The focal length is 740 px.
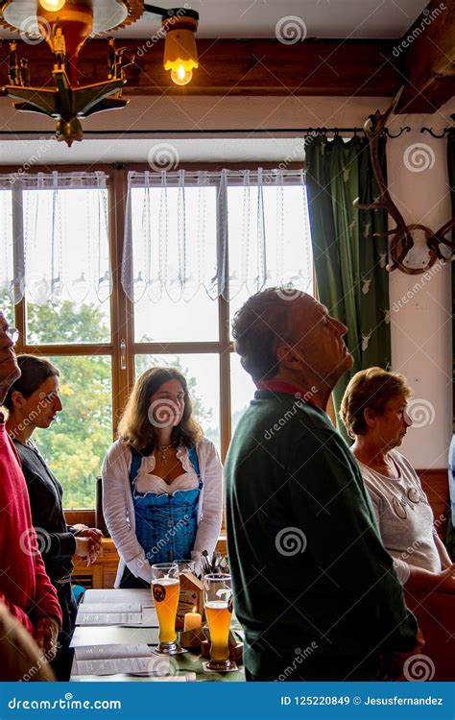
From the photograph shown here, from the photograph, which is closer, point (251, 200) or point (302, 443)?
point (302, 443)

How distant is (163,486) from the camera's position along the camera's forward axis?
2.68 meters

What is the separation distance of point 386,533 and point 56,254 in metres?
2.59

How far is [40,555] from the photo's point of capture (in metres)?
2.10

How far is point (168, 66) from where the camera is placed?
219 centimetres

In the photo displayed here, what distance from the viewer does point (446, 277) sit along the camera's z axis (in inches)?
155

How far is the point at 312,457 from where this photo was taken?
1.34 metres

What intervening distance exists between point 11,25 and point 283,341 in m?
1.22

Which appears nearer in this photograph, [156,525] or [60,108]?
[60,108]

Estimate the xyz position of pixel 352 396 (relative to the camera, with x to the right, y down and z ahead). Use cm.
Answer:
(40, 12, 235)

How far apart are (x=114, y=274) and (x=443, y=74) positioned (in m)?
1.96

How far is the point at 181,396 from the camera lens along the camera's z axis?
9.37 feet

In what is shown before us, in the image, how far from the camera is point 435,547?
223 centimetres

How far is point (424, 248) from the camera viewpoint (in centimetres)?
389

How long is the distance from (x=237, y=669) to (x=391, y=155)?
9.75 feet

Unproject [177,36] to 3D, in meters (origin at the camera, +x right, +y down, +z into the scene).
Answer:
(-0.15, -0.94, 2.15)

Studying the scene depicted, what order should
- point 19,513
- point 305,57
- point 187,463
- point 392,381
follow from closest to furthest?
point 19,513, point 392,381, point 187,463, point 305,57

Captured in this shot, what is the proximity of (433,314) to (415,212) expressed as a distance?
543 millimetres

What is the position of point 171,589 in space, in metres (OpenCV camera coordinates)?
(-0.14, 0.57, 1.83)

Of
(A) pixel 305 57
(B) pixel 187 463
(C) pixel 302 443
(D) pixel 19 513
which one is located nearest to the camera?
(C) pixel 302 443

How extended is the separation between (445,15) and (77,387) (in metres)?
2.61

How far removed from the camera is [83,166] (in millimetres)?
4137

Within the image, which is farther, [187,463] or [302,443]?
[187,463]
